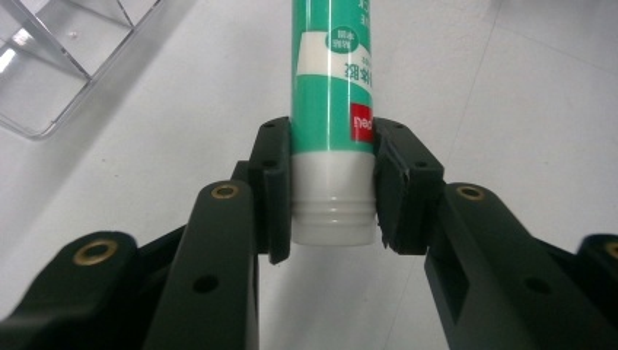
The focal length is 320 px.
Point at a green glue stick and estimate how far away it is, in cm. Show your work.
Pixel: (333, 110)
Edges: (290, 123), (372, 122)
Apparent span = sqrt((372 - 290)**2 + (123 - 122)**2) = 82 px
True span ~ 2.4 cm
Distance from the camera = focal length * true span / apparent span = 320 * 2.4 / 82 = 9.4 cm
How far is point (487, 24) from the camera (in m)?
0.220
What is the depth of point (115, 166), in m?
0.165
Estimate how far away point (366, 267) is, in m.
0.157
